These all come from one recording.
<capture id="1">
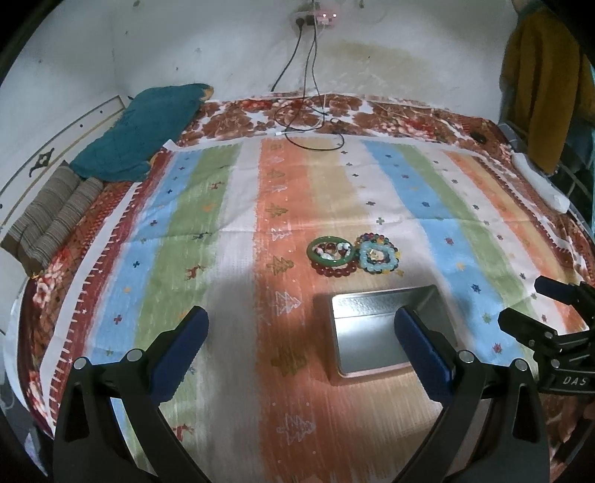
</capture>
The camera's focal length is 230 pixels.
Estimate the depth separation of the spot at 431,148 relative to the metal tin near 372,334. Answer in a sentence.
Depth-wise, the spot at 431,148 exceeds the metal tin near 372,334 by 16.9 in.
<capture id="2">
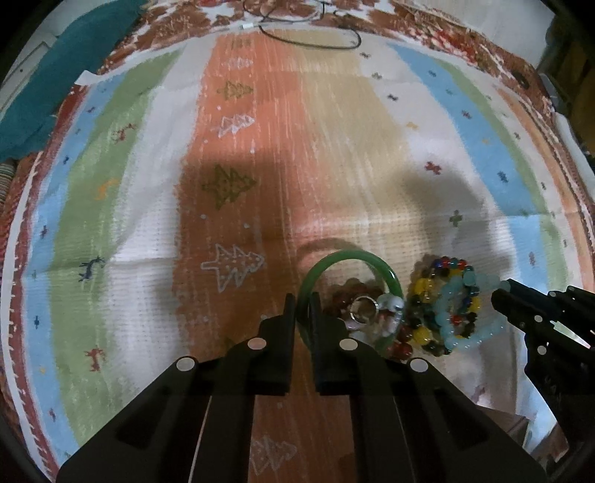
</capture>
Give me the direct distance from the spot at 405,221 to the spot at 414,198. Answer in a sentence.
The 3D distance between the spot at 405,221 and the spot at 414,198 comes to 1.0 in.
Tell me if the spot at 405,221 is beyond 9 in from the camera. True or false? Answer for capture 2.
false
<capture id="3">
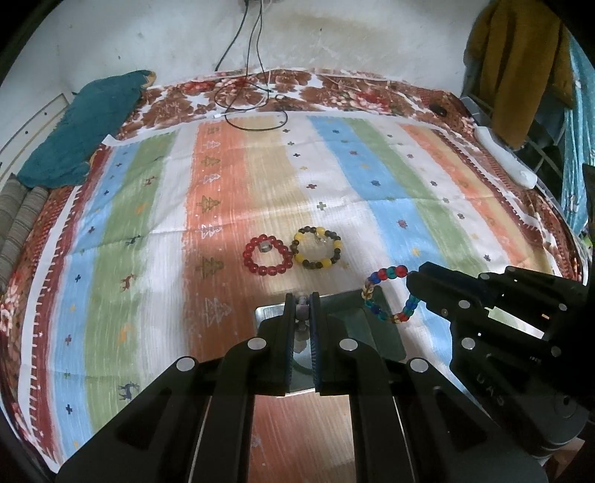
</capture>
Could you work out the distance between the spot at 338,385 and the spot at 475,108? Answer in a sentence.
The real-world distance between the spot at 338,385 and the spot at 475,108 is approximately 57.2 in.
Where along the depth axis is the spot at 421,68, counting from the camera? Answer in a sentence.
Seen from the camera, the spot at 421,68 lies at a depth of 31.4 in.
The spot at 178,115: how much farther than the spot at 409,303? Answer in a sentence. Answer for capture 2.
Measured from the camera, the spot at 178,115 sits behind the spot at 409,303 by 1.4 in.
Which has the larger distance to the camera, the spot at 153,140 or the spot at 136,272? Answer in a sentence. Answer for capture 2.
Seen from the camera, of the spot at 153,140 and the spot at 136,272 the further one is the spot at 153,140.
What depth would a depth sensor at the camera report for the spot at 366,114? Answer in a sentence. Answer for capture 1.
The z-distance from the camera to the spot at 366,114 is 31.7 in.
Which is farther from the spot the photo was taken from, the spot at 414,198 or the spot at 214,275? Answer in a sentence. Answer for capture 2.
Of the spot at 414,198 and the spot at 214,275, the one with the larger depth is the spot at 414,198.
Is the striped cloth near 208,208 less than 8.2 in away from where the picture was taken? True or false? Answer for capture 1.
false
